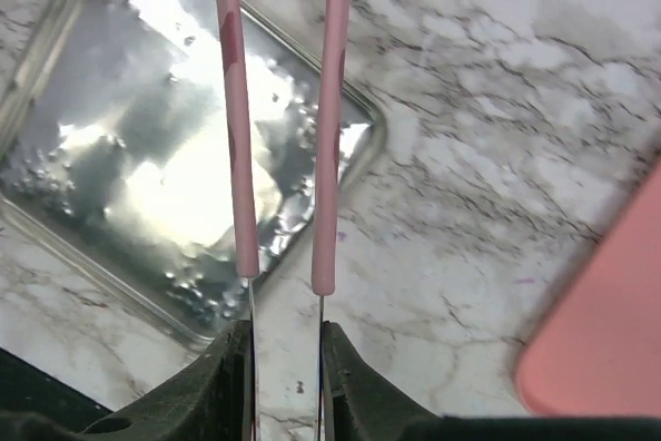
- How far forward is the pink tray @ (651, 345), measured from the fingertips along where the gripper points? (Unit: m)
- 0.071 meters
- For alignment with the pink tray @ (651, 345), is a rightward move of the end effector required? (Y/N)
- Y
